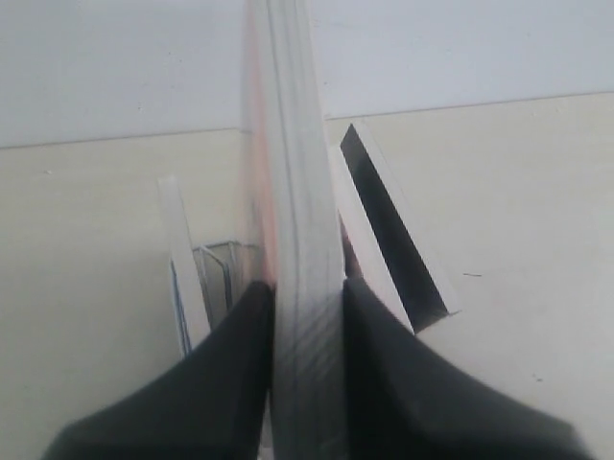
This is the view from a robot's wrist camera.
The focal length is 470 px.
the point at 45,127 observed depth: 50.2 centimetres
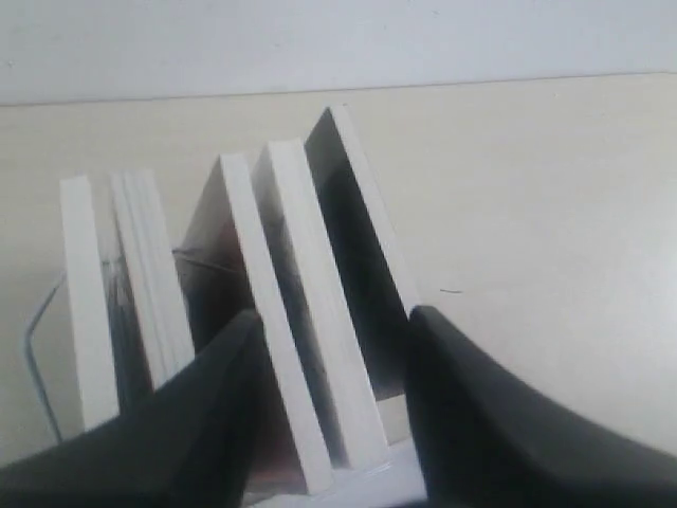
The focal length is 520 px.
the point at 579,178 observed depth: 60.2 centimetres
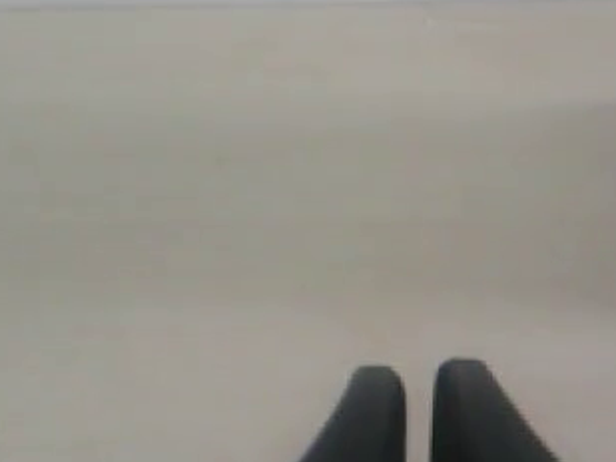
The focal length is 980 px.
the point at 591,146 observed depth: 50.7 centimetres
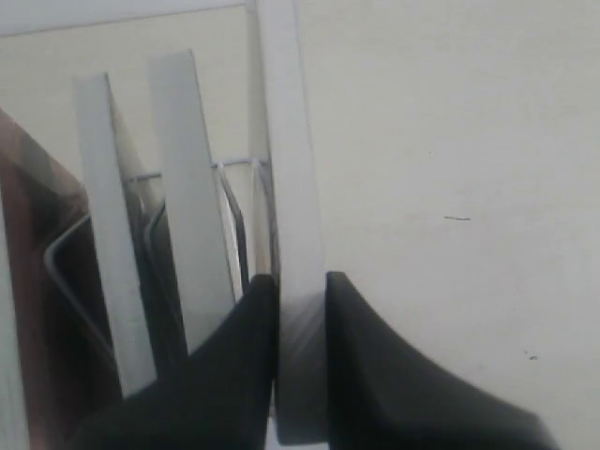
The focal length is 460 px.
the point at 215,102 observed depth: 40.0 centimetres
